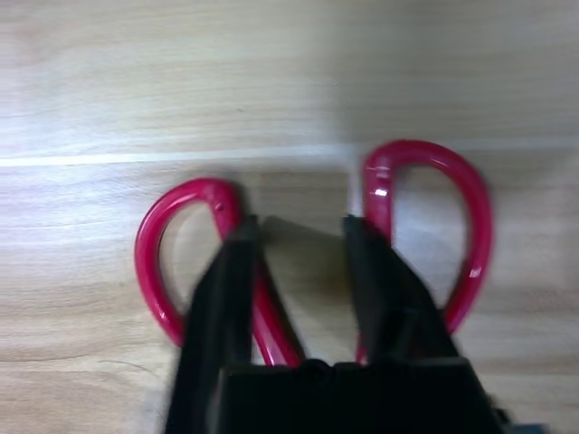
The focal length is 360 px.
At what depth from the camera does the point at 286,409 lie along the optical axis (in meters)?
0.057

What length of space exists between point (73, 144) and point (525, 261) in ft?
0.590

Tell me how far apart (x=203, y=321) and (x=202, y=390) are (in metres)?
0.017

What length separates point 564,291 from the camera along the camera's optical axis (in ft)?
0.443

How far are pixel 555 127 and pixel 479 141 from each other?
26 millimetres

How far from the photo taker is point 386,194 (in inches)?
5.12

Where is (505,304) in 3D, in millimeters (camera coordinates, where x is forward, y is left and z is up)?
(137, -83, -33)

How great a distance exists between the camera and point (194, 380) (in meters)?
0.070

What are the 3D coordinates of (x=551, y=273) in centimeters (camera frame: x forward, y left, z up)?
(13.4, -9.9, -2.1)

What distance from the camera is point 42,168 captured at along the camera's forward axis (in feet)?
0.462

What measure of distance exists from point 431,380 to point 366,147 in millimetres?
88

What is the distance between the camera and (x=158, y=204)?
13.4 cm

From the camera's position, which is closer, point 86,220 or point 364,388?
point 364,388

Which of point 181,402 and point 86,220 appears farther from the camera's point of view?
point 86,220

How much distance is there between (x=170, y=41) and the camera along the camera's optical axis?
0.431 feet

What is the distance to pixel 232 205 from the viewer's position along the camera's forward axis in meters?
0.129

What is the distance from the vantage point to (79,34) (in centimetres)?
13.3

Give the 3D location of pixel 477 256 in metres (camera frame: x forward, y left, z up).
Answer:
(0.134, -0.071, -0.014)

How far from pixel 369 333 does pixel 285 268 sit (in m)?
0.055

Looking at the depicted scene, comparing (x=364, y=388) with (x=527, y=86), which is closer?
(x=364, y=388)

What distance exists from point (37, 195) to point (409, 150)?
146 mm
